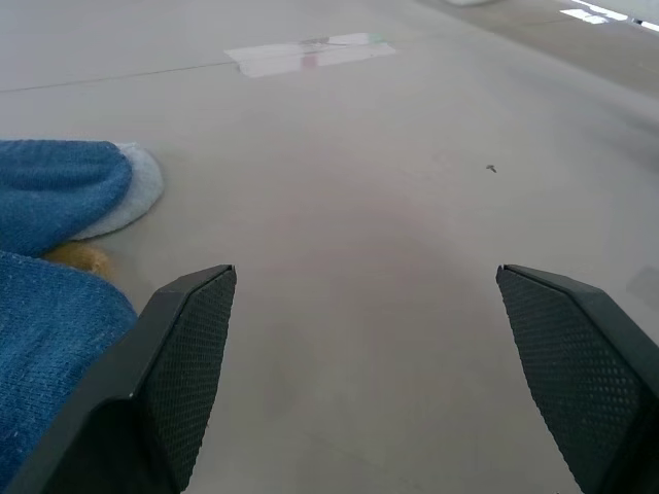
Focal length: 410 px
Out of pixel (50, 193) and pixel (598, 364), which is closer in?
Pixel (598, 364)
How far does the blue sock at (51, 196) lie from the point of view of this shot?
193 mm
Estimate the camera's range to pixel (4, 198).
182 mm
